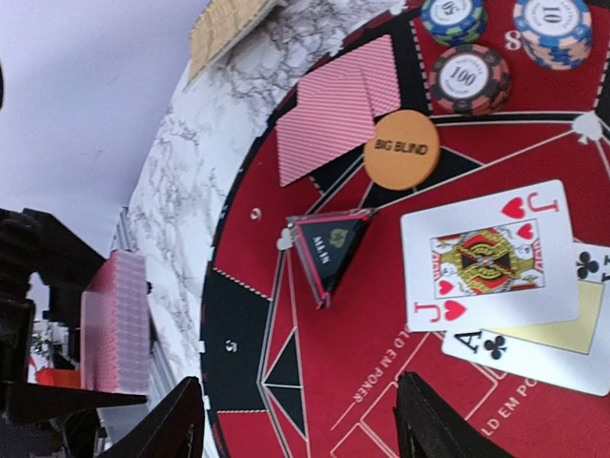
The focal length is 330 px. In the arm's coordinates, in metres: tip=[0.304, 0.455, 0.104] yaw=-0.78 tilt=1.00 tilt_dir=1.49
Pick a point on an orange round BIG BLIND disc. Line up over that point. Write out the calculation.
Orange round BIG BLIND disc: pixel (403, 153)
Where the gripper would land: (419, 354)
Error right in the image ≈ 0.002 m
Error up in the image ≈ 0.110 m
Image right, in the arm's axes = (cos(yaw), sin(yaw)) = (cos(-0.78), sin(-0.78)) = (0.711, -0.703)
Image up, in the arm's axes = (-sin(yaw), cos(yaw)) = (0.703, 0.711)
Move = error right · image right + error up · image up = 0.002 · (0.711, -0.703) + 0.110 · (0.703, 0.711) = (0.079, 0.077) m
New position = tip + move = (0.304, 0.455) + (0.079, 0.077) = (0.383, 0.532) m
Distance to move = √(0.079² + 0.077²) = 0.110 m
Lined up before the move (within 0.02 m)? 0.110 ≥ 0.02, so no
